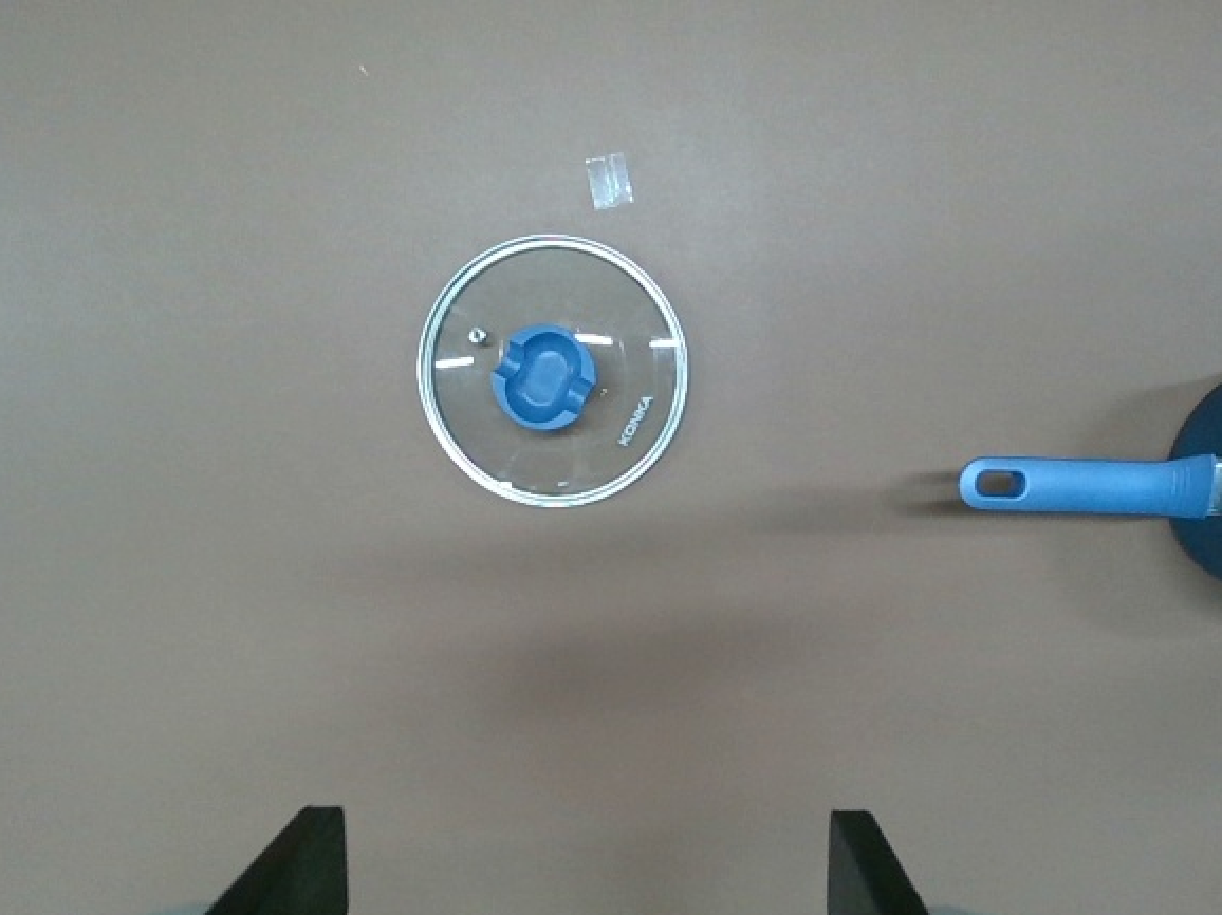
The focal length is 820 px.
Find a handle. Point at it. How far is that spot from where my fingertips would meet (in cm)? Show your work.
Where the fingertips would meet: at (591, 826), depth ≈ 16.4 cm
Handle: at (996, 484), depth ≈ 45.8 cm
Forward = object depth - fingertip depth = 45.8 - 16.4 = 29.4 cm
Right of the fingertips ≈ 20.9 cm
Down from the fingertips ≈ -8.0 cm
Total distance = √(forward² + right² + down²) = √(29.4² + 20.9² + (-8.0)²) = 36.9 cm
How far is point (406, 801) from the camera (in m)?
0.582
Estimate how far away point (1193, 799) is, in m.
0.587
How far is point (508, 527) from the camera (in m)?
0.545
